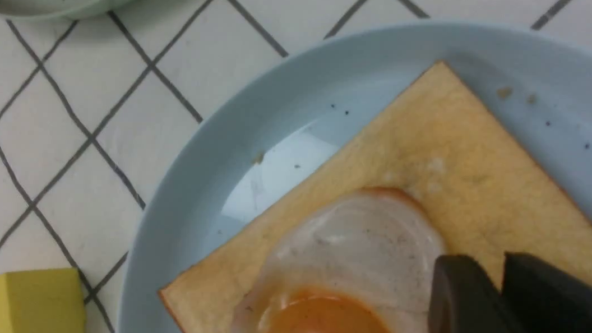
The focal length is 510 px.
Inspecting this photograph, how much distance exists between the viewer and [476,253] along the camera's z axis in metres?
0.141

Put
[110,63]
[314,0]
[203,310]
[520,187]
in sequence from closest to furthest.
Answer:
1. [520,187]
2. [203,310]
3. [314,0]
4. [110,63]

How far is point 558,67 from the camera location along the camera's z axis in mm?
145

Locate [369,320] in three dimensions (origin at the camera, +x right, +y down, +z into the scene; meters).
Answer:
(0.021, 0.043, 0.143)

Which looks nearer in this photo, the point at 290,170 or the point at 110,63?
the point at 290,170

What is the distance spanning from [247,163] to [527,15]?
104 millimetres

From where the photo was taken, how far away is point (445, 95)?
0.149 metres

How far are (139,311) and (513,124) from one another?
0.139m

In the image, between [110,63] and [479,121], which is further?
[110,63]

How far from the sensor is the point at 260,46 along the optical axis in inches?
7.56

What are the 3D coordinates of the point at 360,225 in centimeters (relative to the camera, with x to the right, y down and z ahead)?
(1.9, 1.7, 14.8)

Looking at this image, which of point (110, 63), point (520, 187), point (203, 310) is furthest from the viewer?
point (110, 63)

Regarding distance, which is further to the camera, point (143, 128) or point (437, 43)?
point (143, 128)

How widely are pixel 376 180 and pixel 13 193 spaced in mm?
167

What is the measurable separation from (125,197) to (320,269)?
0.313 ft

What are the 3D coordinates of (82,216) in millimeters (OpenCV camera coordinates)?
(-89, 21, 211)

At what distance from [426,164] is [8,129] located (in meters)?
0.190

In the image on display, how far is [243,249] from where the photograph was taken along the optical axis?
164 millimetres

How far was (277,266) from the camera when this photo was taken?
158mm

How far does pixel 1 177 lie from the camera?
229mm

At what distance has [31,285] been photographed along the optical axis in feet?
0.601

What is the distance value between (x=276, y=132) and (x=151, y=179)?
0.187 ft

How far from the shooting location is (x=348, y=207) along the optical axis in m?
0.150
